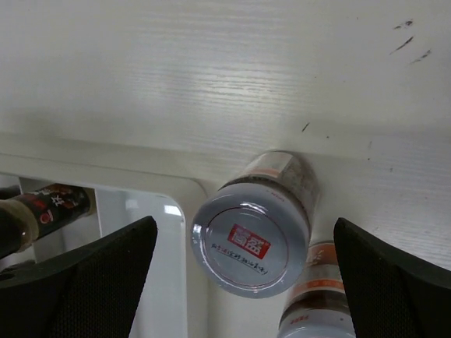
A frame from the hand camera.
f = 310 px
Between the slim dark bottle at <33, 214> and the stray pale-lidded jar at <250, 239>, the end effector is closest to the stray pale-lidded jar.
